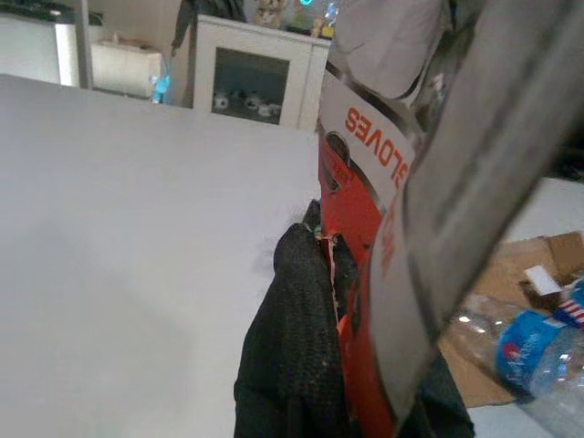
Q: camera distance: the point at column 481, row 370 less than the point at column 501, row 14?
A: No.
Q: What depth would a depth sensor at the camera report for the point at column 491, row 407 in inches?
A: I'd say 9.6 inches.
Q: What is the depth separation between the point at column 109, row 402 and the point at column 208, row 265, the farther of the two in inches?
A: The point at column 208, row 265 is farther by 4.6 inches.
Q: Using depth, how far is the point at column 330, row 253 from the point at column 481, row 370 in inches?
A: Around 9.2 inches, point to point.
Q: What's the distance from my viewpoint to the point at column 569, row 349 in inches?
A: 8.8 inches, roughly.
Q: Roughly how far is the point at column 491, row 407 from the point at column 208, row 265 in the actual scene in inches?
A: The distance is about 9.0 inches.
